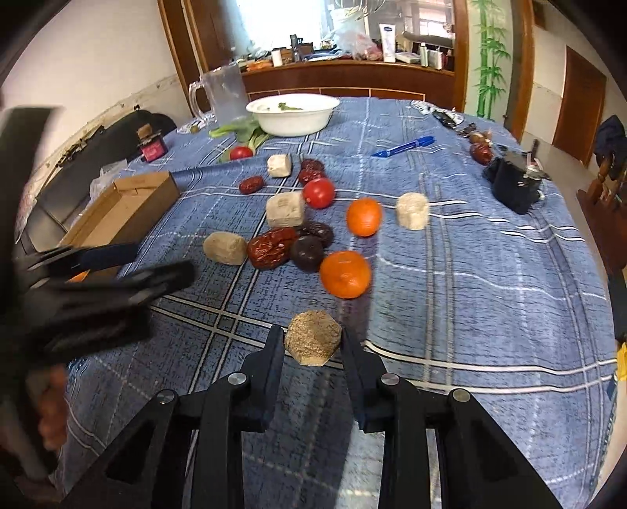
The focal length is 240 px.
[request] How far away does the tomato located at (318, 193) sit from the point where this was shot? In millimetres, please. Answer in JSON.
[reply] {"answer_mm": 214}
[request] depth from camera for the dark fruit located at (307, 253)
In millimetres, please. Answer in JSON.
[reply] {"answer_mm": 172}
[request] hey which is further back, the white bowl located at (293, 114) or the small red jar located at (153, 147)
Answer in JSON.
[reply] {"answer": "small red jar"}
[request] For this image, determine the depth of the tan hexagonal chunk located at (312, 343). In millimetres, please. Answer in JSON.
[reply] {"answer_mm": 113}
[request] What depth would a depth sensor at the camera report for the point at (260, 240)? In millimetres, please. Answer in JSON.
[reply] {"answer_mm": 180}
